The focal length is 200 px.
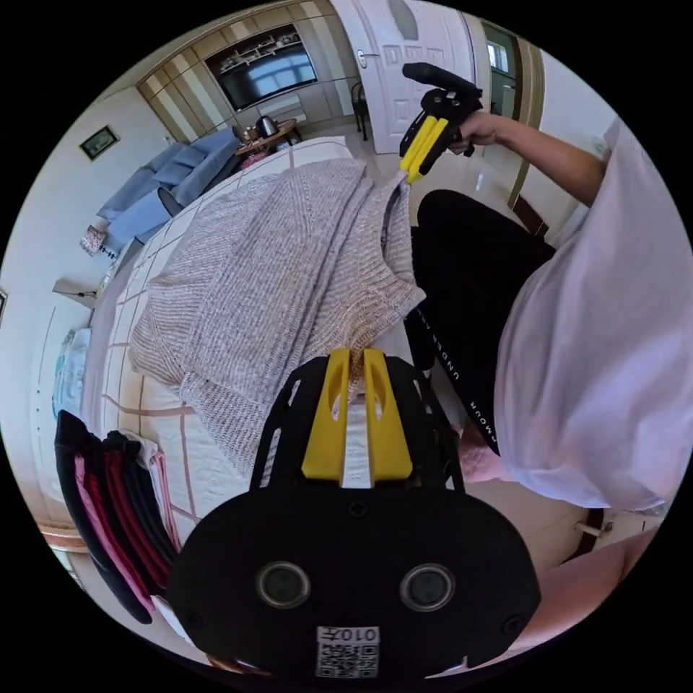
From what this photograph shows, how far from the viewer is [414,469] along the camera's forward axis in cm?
6.1

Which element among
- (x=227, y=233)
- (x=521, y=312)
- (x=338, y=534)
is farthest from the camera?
(x=227, y=233)

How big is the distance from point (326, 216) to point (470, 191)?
1.620 m

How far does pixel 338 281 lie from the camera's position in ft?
0.876

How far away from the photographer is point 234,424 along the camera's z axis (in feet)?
0.737

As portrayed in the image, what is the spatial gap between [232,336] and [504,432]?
1.314ft

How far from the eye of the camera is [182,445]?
0.862 ft

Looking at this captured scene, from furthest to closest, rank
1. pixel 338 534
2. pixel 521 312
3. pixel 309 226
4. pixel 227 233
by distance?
pixel 227 233, pixel 309 226, pixel 521 312, pixel 338 534

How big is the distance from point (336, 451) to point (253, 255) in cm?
33.1

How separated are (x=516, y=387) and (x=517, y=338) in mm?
68

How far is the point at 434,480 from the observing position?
57 millimetres

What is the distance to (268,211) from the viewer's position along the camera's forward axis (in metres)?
0.313

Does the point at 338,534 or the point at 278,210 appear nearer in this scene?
the point at 338,534

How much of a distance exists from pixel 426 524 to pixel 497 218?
1.767 feet

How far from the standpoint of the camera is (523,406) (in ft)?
0.619

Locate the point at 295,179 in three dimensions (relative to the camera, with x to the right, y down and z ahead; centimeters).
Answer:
(-11.5, -38.3, 33.8)

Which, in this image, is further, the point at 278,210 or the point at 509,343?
the point at 278,210

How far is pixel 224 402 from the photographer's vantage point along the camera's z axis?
0.764ft

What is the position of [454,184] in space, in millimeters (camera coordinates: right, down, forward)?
(846, -1344, 1133)

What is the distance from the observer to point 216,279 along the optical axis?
270 mm

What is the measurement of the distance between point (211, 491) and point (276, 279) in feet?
1.126

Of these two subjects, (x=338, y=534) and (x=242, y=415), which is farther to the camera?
(x=242, y=415)

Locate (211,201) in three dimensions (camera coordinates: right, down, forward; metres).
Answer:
(-0.496, -0.552, 0.508)
